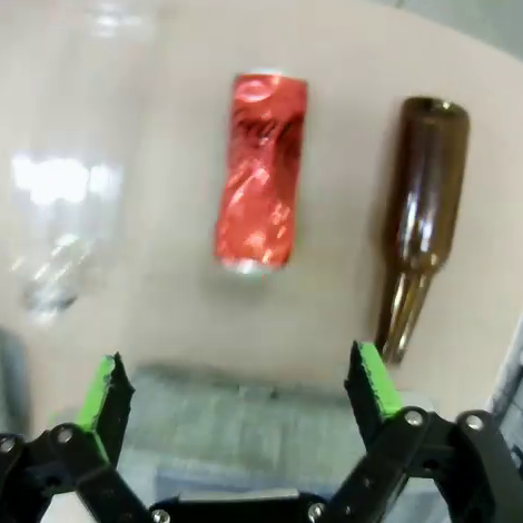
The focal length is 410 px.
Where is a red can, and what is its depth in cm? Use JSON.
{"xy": [260, 187], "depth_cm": 25.9}
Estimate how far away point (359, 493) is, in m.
0.070
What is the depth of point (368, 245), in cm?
28.1
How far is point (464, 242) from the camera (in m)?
0.266
